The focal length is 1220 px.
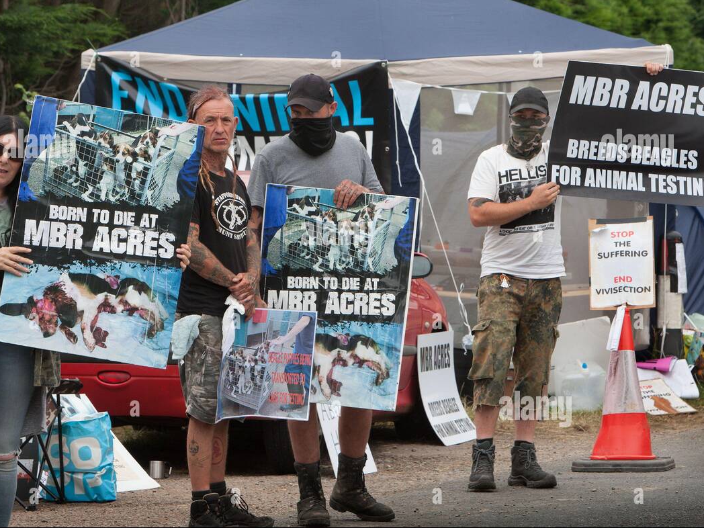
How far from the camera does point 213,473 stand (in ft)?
17.9

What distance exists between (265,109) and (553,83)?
102 inches

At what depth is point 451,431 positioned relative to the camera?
933cm

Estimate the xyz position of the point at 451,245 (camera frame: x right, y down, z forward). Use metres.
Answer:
(0.91, -0.17, 11.13)

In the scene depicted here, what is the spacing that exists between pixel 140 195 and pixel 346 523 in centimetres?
184

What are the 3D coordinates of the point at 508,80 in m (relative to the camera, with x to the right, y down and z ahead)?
(1.37, -1.60, 10.71)

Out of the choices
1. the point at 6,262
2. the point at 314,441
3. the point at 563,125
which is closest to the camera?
the point at 6,262

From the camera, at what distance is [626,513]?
586 cm

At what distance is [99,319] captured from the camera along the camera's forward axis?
16.0ft

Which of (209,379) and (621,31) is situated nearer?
(209,379)

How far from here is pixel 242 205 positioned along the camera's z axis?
5440 mm

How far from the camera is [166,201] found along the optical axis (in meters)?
5.00

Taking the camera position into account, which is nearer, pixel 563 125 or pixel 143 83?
pixel 563 125

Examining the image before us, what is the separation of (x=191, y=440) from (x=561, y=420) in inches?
208

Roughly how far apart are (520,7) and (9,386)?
876 cm

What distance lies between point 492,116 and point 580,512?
5.83m

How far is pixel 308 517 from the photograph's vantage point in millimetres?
5461

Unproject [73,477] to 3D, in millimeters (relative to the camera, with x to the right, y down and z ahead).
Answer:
(-1565, 1199, 6859)

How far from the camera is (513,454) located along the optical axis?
694 cm

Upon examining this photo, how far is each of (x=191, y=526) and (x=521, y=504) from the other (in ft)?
6.04

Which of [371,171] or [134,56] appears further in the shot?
[134,56]

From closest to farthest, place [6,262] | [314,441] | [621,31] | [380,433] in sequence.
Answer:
[6,262]
[314,441]
[380,433]
[621,31]

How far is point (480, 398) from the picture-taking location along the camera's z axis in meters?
6.68
